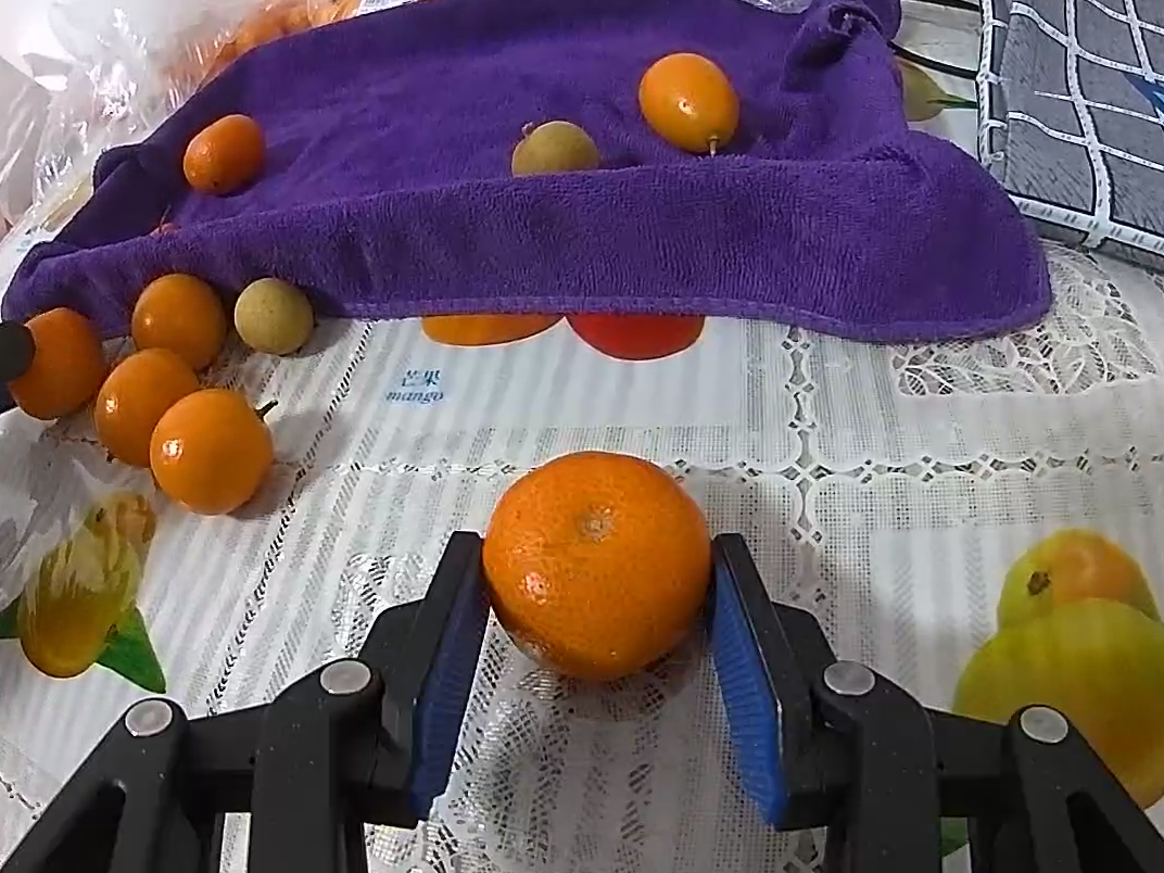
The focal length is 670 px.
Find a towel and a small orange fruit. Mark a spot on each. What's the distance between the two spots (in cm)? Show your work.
Towel: pixel (833, 218), depth ≈ 14.3 cm
Small orange fruit: pixel (597, 546), depth ≈ 10.1 cm
Difference across the image ≈ 8.3 cm
Depth difference = 14.3 - 10.1 = 4.2 cm
Total distance = sqrt(difference across the image^2 + depth difference^2) = sqrt(8.3^2 + 4.2^2) = 9.3 cm
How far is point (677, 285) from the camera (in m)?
0.167
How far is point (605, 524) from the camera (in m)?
0.103
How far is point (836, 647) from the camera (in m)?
0.111
